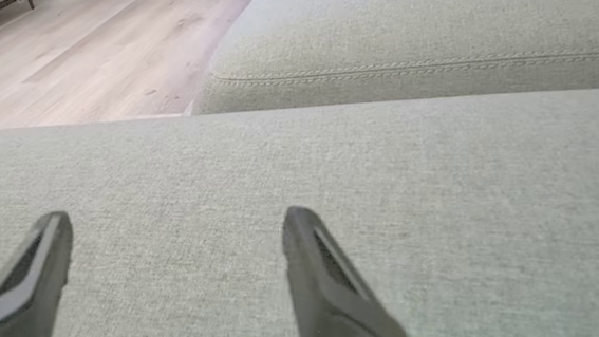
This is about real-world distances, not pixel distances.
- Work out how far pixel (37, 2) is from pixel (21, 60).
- Roughly 1221 mm.
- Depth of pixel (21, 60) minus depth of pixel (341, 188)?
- 1627 mm behind.
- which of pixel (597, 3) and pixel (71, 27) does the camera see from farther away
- Pixel (71, 27) is more distant.
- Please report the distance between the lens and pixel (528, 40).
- 470 mm from the camera.
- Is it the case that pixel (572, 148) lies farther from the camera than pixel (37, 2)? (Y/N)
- N
